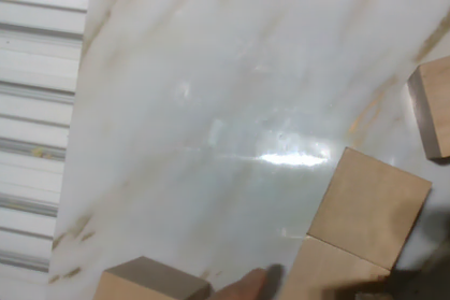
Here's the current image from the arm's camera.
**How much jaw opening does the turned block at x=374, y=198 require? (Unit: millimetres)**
About 57 millimetres

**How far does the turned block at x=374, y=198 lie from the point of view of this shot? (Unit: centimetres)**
About 30.1 centimetres

